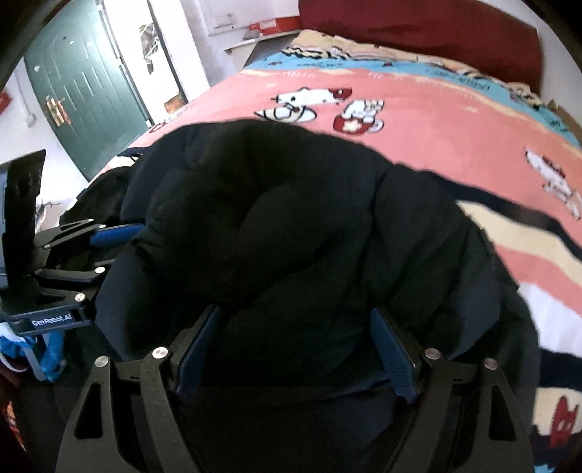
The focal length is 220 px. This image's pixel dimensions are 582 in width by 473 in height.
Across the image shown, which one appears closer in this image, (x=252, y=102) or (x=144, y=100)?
(x=252, y=102)

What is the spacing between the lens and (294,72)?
590mm

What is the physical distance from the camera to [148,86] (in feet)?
4.396

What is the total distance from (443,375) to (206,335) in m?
0.094

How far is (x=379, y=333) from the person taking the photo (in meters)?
0.089

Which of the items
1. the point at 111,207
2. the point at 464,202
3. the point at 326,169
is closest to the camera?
the point at 326,169

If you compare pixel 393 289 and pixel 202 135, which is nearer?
pixel 393 289

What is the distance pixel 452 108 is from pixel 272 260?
1.767ft

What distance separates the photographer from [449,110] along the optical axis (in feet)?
1.087

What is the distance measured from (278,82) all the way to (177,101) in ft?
7.873

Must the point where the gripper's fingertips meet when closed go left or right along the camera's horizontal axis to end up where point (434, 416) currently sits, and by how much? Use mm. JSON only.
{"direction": "right", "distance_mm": 36}

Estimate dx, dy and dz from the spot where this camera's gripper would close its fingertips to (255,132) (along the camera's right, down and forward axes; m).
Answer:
(-0.031, -0.121, 0.018)

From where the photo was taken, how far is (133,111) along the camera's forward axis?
128.1 cm

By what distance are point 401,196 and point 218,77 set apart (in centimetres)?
136.4

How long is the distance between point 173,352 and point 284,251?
68 millimetres

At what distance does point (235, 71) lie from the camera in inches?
39.88

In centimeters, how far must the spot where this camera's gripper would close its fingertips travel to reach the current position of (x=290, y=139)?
11.2

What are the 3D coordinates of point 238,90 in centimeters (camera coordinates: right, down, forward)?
(-17.4, -48.2, 54.3)

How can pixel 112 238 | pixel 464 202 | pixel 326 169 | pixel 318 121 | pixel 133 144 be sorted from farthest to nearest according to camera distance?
pixel 133 144 → pixel 318 121 → pixel 464 202 → pixel 112 238 → pixel 326 169

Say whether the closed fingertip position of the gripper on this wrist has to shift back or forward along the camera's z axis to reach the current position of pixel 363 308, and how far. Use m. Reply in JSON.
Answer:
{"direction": "back", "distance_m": 0.027}

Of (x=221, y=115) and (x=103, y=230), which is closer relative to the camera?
(x=103, y=230)

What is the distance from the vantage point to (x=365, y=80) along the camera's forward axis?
45.6cm

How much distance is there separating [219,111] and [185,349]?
1.681 ft

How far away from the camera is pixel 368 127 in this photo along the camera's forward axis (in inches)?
12.68

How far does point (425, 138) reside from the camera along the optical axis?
28.1 centimetres

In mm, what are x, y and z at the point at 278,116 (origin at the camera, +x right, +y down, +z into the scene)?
(-33, -243, 362)

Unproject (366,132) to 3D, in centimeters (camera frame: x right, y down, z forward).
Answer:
(11.4, -18.8, 31.7)
